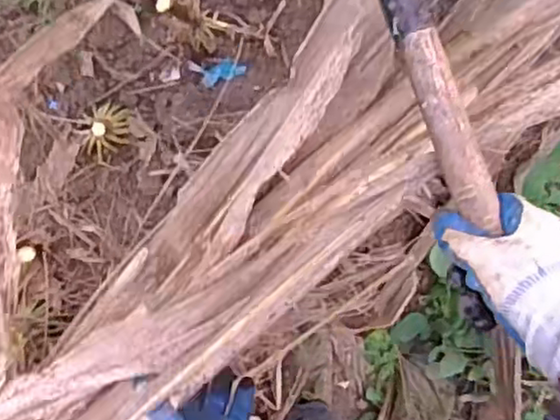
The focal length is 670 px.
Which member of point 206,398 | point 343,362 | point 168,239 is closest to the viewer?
point 206,398

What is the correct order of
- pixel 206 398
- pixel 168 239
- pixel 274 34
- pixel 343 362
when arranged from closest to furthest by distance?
1. pixel 206 398
2. pixel 168 239
3. pixel 274 34
4. pixel 343 362

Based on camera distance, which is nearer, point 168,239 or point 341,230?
point 341,230

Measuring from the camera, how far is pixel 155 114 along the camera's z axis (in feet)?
3.188

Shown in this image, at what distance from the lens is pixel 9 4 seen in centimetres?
96.3

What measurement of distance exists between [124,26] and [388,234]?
1.598 feet

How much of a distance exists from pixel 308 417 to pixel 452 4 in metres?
0.572

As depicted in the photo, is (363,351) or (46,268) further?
(363,351)

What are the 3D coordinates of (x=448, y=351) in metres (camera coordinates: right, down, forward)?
(0.262, 0.220, 1.039)

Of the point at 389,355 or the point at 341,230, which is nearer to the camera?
the point at 341,230

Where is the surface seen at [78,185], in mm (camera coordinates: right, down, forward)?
(-298, -36, 984)

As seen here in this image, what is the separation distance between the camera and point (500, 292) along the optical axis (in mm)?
436

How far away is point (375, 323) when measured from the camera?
1.047 metres

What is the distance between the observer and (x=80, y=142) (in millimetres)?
970

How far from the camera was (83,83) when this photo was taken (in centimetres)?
95.0

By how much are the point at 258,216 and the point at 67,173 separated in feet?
1.438

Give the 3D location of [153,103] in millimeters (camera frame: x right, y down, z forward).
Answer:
(-184, -154, 973)

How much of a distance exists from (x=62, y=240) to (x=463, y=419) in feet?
2.302

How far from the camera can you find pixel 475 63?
2.071ft

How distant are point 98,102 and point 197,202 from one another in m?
0.356

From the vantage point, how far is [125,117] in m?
0.963

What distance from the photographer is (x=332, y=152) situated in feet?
2.070

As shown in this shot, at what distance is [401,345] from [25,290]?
1.916ft
